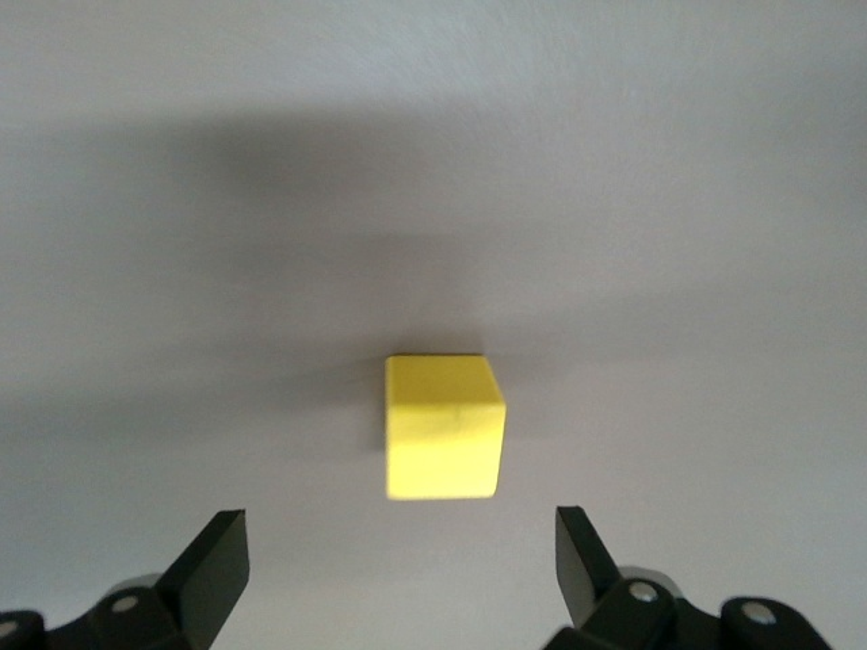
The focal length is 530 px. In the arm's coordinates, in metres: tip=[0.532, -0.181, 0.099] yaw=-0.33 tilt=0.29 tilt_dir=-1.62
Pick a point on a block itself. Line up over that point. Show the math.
Block itself: at (445, 425)
Spot straight below the gripper: (397, 423)
Error right in the picture ≈ 0.020 m
Error up in the picture ≈ -0.002 m
Picture right, in the arm's axes = (cos(yaw), sin(yaw)) = (cos(-0.33), sin(-0.33)) = (0.946, -0.324)
Picture up, in the arm's axes = (-sin(yaw), cos(yaw)) = (0.324, 0.946)
Move = error right × picture right + error up × picture up = 0.020 × (0.946, -0.324) + (-0.002) × (0.324, 0.946) = (0.018, -0.008) m
Goal = tip + move = (0.532, -0.181) + (0.018, -0.008) = (0.550, -0.189) m
Distance to move = √(0.018² + (-0.008)²) = 0.01970 m
Already lined up (within 0.02 m)? 0.01970 < 0.02, so yes
